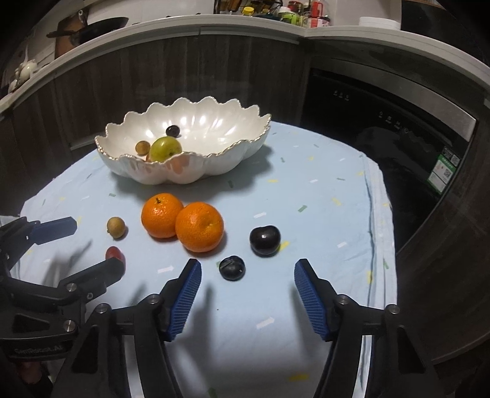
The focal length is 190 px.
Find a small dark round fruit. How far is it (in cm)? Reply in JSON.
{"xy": [264, 238], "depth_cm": 16.1}
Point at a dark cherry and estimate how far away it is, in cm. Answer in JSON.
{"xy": [172, 130], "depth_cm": 31.7}
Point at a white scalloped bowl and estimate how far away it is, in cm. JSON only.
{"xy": [218, 136], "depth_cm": 34.0}
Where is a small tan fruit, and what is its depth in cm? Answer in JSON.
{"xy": [116, 227], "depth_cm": 16.0}
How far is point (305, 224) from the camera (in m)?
0.200
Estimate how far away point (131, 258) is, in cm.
15.4
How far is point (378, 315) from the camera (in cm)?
6.1
